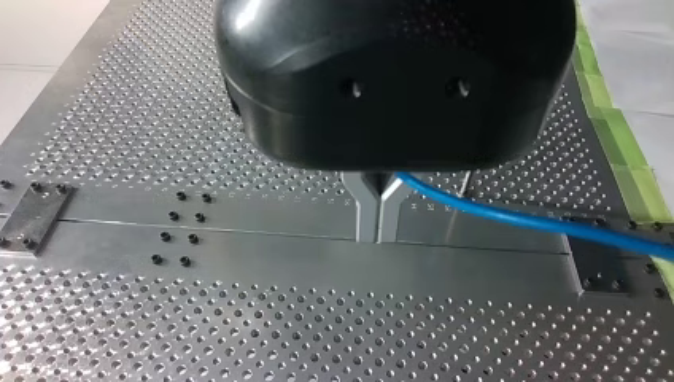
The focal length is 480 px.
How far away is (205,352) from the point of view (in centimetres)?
45.5

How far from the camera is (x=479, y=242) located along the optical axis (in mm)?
541

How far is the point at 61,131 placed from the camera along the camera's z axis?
64.4 cm

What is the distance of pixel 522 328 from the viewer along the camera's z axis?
47.4 cm

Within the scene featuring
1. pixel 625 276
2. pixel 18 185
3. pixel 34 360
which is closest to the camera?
pixel 34 360

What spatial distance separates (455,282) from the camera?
50.7 cm

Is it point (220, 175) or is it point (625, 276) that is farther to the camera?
point (220, 175)

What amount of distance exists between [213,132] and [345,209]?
0.219m

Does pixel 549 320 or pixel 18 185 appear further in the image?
pixel 18 185

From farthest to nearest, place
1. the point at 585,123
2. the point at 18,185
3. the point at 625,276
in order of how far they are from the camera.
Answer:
1. the point at 585,123
2. the point at 18,185
3. the point at 625,276

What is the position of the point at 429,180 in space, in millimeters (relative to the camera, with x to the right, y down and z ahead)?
(109, -32, 601)

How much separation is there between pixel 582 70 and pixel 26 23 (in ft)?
6.508

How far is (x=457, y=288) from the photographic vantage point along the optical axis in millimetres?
502

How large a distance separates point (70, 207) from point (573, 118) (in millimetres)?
663

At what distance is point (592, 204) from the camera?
1.908 ft

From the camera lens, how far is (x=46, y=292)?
1.603 feet

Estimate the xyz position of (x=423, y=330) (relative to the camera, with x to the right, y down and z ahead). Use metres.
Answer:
(0.079, 0.121, 0.471)

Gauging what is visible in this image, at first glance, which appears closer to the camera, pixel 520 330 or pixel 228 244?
pixel 520 330

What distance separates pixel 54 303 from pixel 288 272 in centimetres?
23.2

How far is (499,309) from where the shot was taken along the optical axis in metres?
0.488

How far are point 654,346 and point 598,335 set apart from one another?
0.053 metres

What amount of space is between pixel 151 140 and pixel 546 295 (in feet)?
1.679

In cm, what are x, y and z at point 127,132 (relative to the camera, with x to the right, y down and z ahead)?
(-28.5, -9.7, 64.4)
